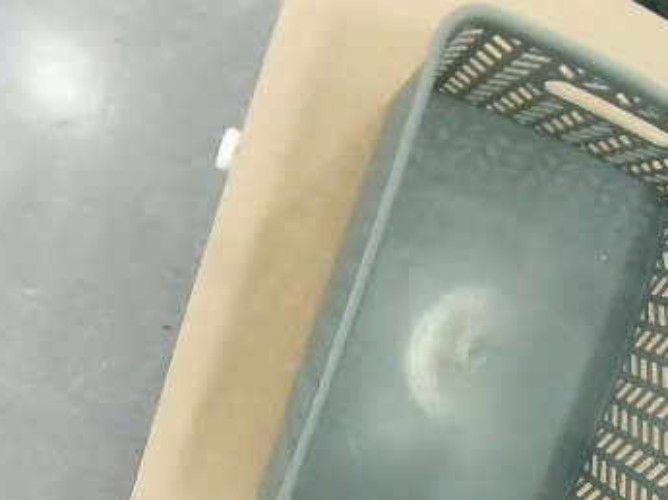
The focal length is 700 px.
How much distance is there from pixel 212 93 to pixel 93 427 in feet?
2.154

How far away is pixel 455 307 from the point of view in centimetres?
42.0

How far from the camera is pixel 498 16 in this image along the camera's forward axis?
291 millimetres

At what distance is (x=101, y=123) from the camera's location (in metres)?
1.226

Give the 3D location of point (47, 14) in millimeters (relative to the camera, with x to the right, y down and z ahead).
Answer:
(-528, -457, 1210)

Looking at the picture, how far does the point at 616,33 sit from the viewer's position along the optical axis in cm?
43.2

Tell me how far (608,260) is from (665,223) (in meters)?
0.049

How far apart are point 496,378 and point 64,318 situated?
3.260ft

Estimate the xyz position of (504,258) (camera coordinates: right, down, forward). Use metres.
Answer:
(0.104, 0.004, 0.423)

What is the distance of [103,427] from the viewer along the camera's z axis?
1.235m

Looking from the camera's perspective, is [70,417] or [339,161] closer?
[339,161]

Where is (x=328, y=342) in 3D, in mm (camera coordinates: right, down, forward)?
(-2, 41, 312)

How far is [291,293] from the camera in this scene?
0.410m

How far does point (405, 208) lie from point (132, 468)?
1025 mm

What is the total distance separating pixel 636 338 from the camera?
43.2 cm

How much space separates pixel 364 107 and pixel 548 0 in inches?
5.70

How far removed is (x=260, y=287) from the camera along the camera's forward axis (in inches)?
16.03

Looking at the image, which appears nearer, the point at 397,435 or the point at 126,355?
the point at 397,435

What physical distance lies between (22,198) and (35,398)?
1.236 feet

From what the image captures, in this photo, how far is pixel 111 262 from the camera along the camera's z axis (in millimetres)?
1232

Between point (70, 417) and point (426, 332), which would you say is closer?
point (426, 332)
